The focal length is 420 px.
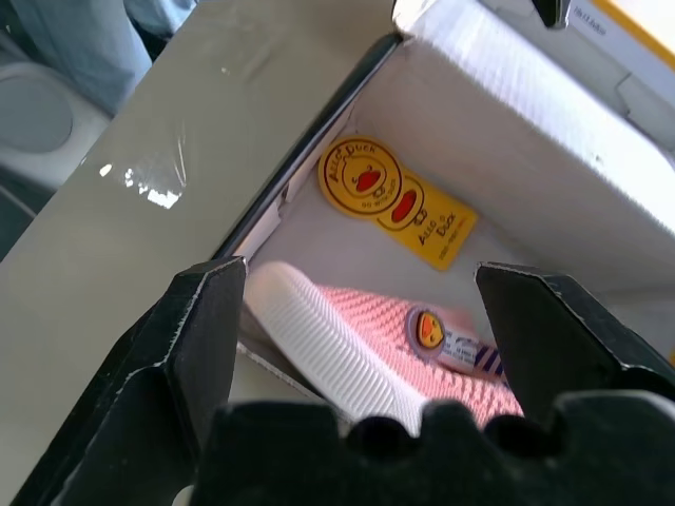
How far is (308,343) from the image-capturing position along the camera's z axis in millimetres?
145

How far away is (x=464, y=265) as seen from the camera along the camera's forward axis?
0.712ft

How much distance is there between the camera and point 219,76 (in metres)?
0.217

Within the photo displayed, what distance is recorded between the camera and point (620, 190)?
6.36 inches

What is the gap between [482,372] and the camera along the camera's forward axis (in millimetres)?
193

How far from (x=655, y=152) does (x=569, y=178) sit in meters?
0.045

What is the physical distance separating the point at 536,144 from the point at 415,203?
0.068m

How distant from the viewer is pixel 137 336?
0.062 metres

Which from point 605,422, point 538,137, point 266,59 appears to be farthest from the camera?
point 266,59

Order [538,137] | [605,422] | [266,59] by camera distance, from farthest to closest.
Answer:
[266,59], [538,137], [605,422]

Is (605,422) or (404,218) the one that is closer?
(605,422)

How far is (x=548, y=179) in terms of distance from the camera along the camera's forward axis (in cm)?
17.6

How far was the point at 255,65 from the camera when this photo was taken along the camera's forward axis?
8.76 inches

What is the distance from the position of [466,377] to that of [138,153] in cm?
18.6

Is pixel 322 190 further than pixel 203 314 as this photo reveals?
Yes

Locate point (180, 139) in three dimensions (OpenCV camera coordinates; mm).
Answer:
(-75, -56, 206)

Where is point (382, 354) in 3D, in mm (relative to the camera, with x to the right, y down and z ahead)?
(21, 42, 173)

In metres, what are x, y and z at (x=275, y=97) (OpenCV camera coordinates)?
(-0.030, -0.082, 0.219)

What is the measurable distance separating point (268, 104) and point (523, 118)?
0.125 m

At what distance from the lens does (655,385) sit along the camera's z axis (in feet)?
0.190

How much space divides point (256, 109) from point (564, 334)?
0.619 feet

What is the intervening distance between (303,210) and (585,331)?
0.507 ft

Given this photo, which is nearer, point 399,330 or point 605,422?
point 605,422
